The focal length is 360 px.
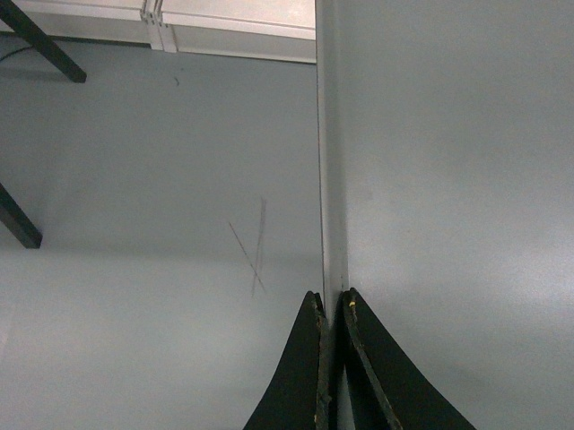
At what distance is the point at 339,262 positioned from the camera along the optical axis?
4.05 inches

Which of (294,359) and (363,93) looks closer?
(294,359)

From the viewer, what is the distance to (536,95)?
130 mm

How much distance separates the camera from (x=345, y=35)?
0.443 feet

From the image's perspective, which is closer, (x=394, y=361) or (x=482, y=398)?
(x=394, y=361)

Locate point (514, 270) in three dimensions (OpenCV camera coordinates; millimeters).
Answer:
(66, 15, 108)

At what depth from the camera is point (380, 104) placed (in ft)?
0.405

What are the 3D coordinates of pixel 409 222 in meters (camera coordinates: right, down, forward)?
(0.034, 0.000, 0.108)

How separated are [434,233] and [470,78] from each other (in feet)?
0.198

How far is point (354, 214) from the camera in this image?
116mm

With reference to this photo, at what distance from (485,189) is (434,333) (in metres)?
0.049

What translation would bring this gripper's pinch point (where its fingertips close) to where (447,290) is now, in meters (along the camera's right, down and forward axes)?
(0.035, -0.002, 0.004)

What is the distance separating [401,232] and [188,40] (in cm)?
123.5

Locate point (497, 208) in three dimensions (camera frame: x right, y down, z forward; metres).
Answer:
(0.064, -0.004, 0.115)

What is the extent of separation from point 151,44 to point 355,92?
1.263m

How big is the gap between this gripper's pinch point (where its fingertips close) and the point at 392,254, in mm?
24

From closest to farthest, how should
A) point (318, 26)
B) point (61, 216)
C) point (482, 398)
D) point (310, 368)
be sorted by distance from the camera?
1. point (310, 368)
2. point (482, 398)
3. point (318, 26)
4. point (61, 216)

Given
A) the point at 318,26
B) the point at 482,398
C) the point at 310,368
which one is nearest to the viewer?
the point at 310,368

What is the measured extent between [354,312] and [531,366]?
6.2 cm

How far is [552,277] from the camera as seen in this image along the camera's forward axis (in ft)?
0.373

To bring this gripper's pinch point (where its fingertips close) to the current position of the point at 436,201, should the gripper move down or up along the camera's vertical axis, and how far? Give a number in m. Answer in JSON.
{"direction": "up", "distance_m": 0.029}

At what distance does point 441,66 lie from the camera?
0.125m

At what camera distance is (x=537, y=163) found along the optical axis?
12.3 centimetres

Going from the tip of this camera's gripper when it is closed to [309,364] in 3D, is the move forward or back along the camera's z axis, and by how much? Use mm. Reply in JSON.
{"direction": "back", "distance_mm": 30}

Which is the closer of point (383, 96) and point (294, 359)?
point (294, 359)

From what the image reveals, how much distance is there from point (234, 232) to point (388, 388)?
92.4cm

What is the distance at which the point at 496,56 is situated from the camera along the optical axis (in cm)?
12.8
